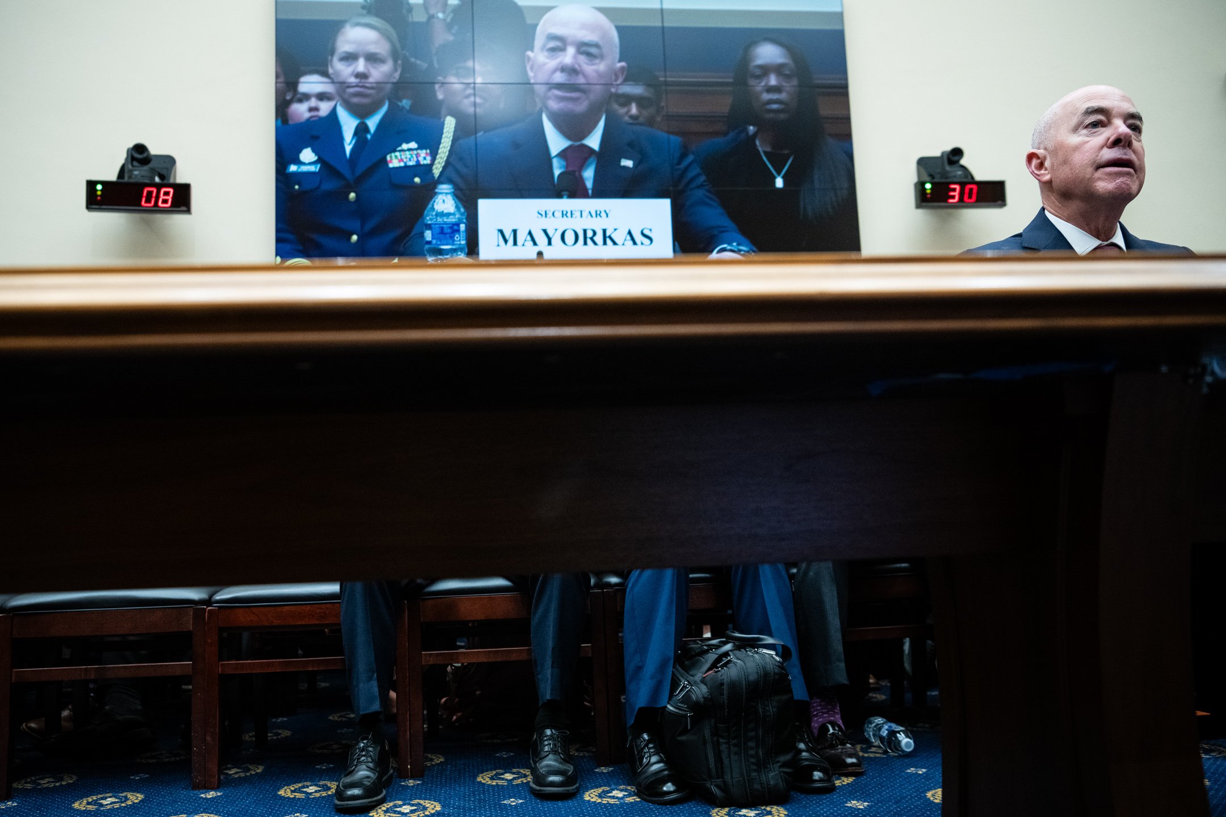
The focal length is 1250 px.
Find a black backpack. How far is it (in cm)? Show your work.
Location: (732, 720)
Endpoints: (729, 631), (740, 805)
Apparent size = √((740 - 729)² + (805 - 631)²) = 174 px
True size ≈ 43.2 cm
Depth = focal length · true size / apparent size = 1250 · 43.2 / 174 = 310.3 cm
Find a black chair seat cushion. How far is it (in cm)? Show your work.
Location: (277, 594)
Endpoints: (213, 598), (340, 590)
Apparent size = √((340 - 213)² + (598 - 590)²) = 127 px
True size ≈ 33.6 cm
Depth = focal length · true size / apparent size = 1250 · 33.6 / 127 = 330.7 cm
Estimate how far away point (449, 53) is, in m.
4.78
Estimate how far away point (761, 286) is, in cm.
177.6
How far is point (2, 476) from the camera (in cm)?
189.6
